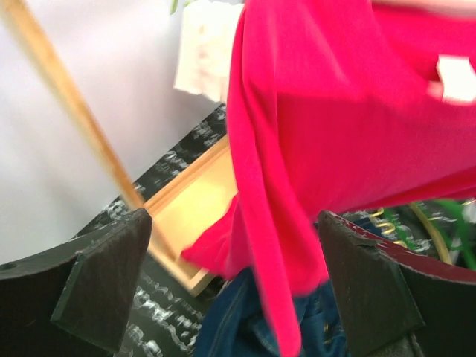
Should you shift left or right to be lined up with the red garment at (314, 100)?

Right.

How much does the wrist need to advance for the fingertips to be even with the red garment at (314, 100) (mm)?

About 77 mm.

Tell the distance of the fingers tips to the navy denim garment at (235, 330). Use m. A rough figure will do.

About 0.30 m.

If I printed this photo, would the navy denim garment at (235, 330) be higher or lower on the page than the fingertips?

Lower.

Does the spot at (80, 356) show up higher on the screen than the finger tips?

No.

